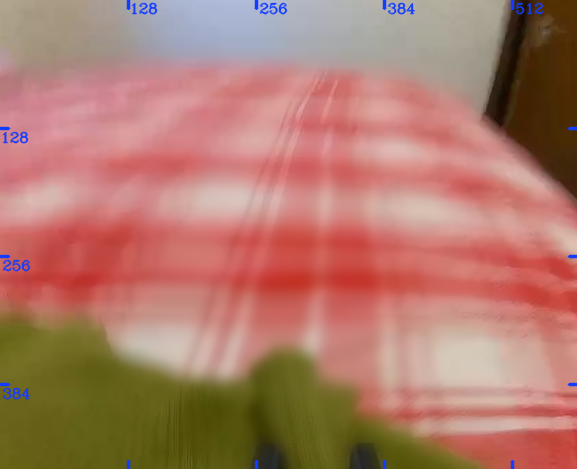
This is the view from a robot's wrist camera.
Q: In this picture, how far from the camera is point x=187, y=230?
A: Approximately 295 mm
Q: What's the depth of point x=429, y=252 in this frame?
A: Approximately 285 mm
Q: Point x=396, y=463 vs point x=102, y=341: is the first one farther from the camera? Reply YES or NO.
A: NO
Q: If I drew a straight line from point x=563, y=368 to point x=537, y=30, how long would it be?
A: Approximately 2071 mm
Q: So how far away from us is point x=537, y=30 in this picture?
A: Approximately 1622 mm
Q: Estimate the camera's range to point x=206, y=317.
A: Approximately 218 mm
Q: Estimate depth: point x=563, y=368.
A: Approximately 193 mm
